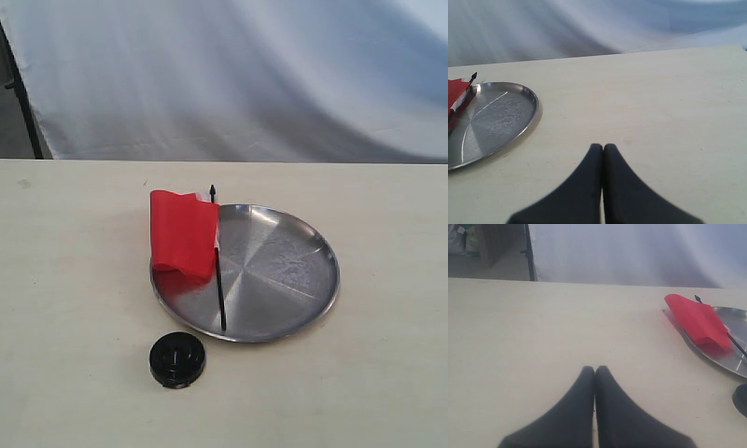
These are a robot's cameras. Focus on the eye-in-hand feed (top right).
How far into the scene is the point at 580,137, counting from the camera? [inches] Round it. 16 inches
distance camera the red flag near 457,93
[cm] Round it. 50 centimeters
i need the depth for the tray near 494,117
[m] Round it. 0.46 meters
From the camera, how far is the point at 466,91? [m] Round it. 0.52 meters
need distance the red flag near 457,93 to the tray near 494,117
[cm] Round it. 12 centimeters
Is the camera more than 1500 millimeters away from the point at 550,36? no
